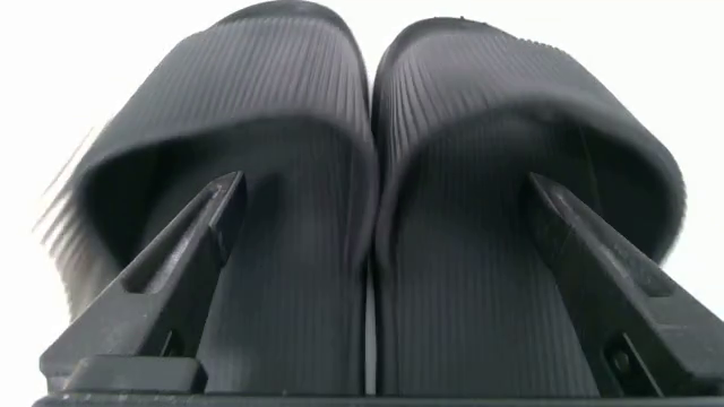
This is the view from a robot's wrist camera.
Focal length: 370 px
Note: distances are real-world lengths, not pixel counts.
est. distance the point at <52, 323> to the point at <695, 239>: 31.0 centimeters
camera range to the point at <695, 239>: 19.0 centimeters
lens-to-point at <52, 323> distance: 15.8 centimeters
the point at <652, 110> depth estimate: 20.8 centimeters
